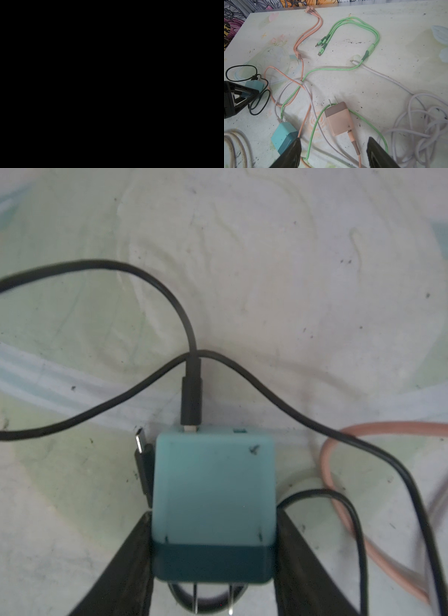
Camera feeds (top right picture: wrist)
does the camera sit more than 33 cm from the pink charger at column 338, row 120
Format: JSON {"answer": false}
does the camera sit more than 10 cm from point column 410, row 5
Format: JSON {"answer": true}
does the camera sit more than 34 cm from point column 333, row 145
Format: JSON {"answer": false}
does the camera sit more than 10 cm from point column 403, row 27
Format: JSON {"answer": true}
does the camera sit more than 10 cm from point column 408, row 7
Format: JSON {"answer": true}
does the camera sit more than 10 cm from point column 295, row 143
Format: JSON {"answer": false}
